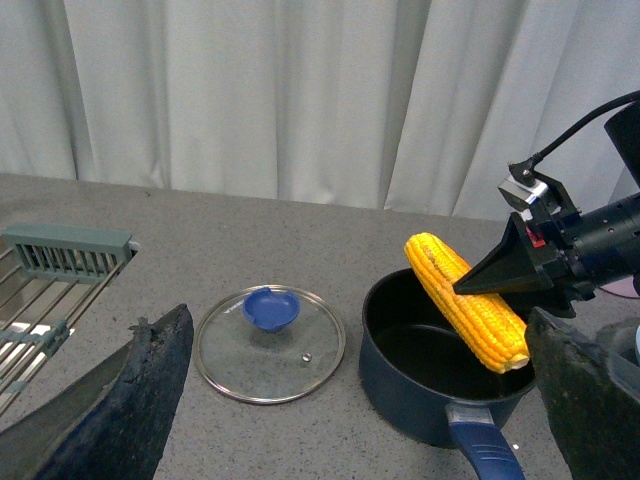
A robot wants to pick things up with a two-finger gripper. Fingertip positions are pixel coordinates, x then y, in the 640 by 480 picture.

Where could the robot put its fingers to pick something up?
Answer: [[234, 327], [308, 325]]

